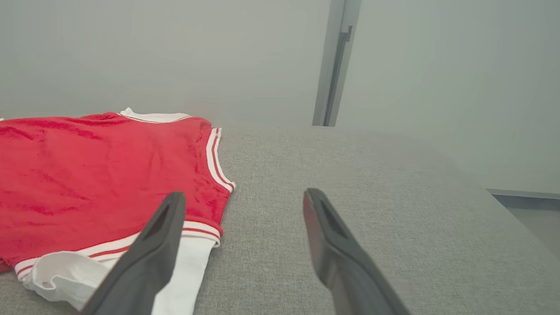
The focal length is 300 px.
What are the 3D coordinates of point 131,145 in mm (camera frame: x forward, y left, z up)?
(364, 194, 16)

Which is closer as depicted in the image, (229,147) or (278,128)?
(229,147)

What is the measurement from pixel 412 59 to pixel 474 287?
2.163ft

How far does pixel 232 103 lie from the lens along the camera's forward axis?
0.811 metres

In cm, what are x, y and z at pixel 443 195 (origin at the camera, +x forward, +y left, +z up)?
(37.0, -19.0, -4.5)

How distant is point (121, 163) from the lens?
0.326m

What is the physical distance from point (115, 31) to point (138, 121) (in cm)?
41.2

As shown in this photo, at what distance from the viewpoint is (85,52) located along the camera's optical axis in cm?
72.4

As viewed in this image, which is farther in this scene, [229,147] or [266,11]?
[266,11]

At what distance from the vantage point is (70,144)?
0.349 m

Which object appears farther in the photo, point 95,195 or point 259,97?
point 259,97

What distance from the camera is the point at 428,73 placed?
0.808 m

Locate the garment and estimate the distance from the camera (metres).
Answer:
(37, 185), 0.275 metres

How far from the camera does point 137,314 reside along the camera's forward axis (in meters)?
0.062

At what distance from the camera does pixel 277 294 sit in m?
0.218

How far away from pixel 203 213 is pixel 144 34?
0.643 meters

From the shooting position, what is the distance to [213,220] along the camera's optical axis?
0.260 meters

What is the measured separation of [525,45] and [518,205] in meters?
0.526
